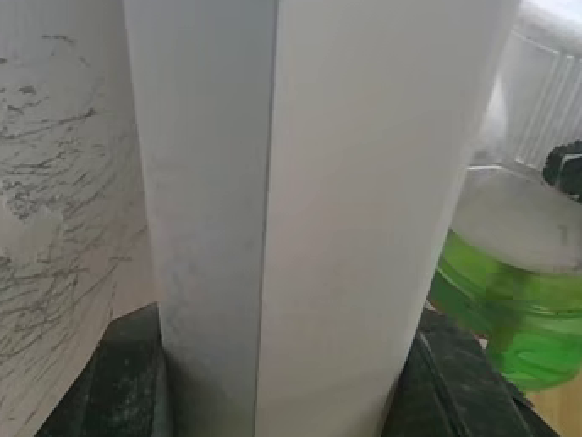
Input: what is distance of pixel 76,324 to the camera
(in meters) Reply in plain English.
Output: From the viewpoint of this photo, pixel 76,324 is 0.135 m away.
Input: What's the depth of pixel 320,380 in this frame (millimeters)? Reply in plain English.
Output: Pixel 320,380 has a depth from the camera of 72 mm.
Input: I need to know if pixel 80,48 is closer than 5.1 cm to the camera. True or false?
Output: false
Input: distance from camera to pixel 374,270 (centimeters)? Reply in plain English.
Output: Along the camera's viewing axis, pixel 374,270 is 6.4 cm out.
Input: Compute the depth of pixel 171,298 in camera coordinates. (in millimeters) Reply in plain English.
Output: From where the picture was taken, pixel 171,298 is about 67 mm away.
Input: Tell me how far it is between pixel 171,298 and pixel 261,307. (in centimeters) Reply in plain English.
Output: Measured in 3D, the distance from pixel 171,298 to pixel 261,307 is 0.9 cm.
